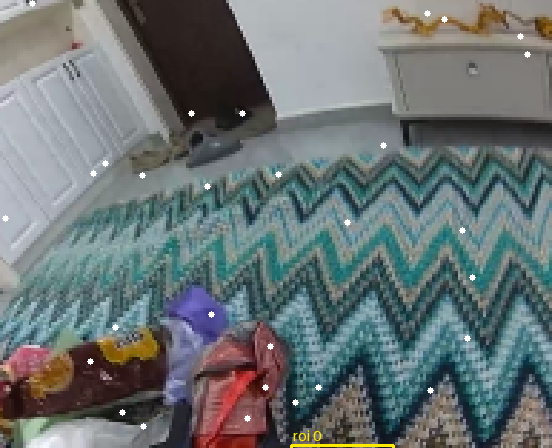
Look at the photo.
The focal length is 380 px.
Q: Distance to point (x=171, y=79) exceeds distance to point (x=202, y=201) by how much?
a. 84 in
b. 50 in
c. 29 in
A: a
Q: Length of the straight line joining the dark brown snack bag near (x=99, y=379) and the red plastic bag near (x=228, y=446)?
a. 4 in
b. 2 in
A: a
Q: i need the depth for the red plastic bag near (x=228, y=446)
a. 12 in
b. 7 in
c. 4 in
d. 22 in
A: c
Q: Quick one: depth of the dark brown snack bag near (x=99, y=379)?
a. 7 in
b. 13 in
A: a
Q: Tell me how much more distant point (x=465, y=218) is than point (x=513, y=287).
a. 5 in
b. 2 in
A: b
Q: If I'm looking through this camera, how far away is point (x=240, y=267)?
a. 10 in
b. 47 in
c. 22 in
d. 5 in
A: a
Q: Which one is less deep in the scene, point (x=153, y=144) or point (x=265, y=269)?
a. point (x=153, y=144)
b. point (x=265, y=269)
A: b
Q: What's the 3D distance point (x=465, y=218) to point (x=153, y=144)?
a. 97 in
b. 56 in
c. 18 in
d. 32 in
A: a
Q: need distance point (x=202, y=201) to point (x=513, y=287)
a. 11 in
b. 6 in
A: a
